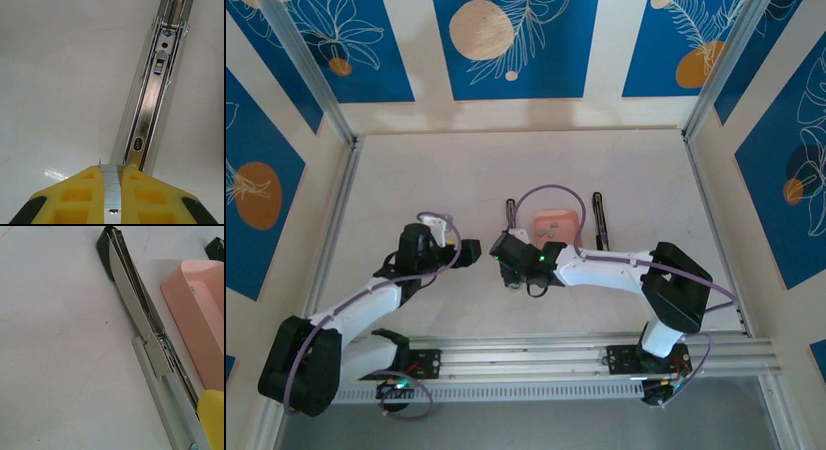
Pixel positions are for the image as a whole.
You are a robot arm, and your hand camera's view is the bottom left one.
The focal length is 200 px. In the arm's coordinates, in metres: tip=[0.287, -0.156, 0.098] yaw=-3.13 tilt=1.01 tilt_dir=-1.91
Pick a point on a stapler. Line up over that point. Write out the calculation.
Stapler: at (136, 305)
Spot straight below the gripper: (48, 413)
Error right in the picture ≈ 0.077 m
Error up in the picture ≈ 0.106 m
Picture right, in the arm's axes = (cos(yaw), sin(yaw)) = (cos(-3.13), sin(-3.13)) = (-1.000, -0.012)
Picture up, in the arm's axes = (-sin(yaw), cos(yaw)) = (0.012, -1.000)
Move = error right × picture right + error up × picture up = 0.077 × (-1.000, -0.012) + 0.106 × (0.012, -1.000) = (-0.076, -0.107) m
Goal = tip + move = (0.287, -0.156) + (-0.076, -0.107) = (0.211, -0.263) m
Length of the move = √((-0.076)² + (-0.107)²) = 0.131 m
Lined up already (within 0.02 m)? 0.131 ≥ 0.02, so no
